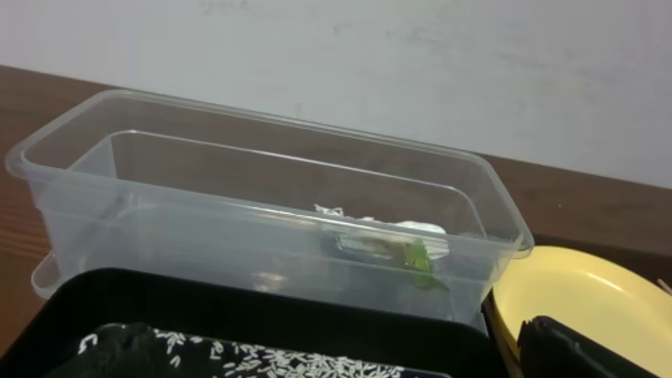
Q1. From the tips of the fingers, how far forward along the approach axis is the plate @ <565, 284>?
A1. 237mm

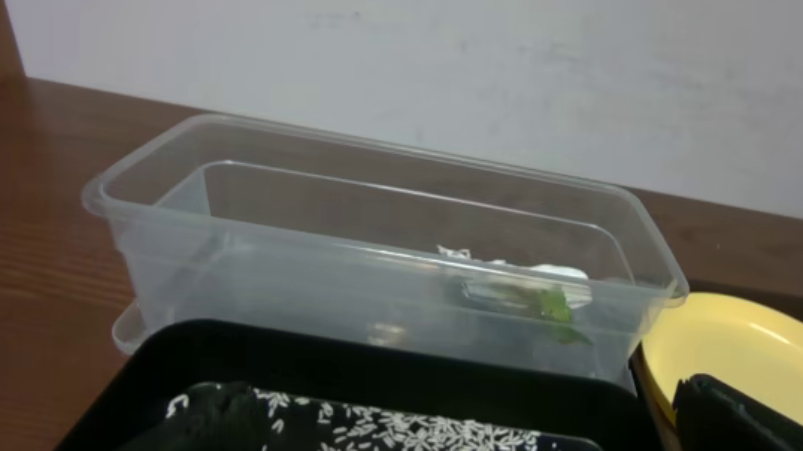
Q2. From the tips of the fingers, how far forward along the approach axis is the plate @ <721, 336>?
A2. 238mm

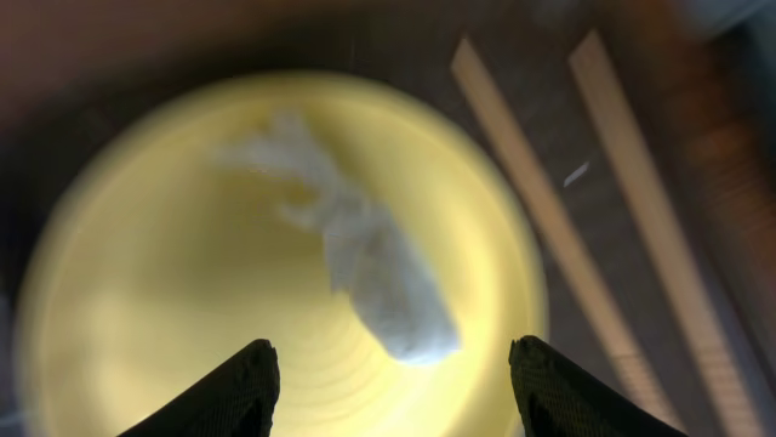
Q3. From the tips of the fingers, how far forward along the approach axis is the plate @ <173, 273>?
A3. 58mm

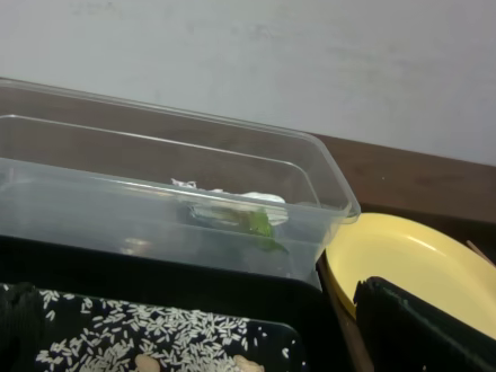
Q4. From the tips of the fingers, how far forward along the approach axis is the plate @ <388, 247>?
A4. 239mm

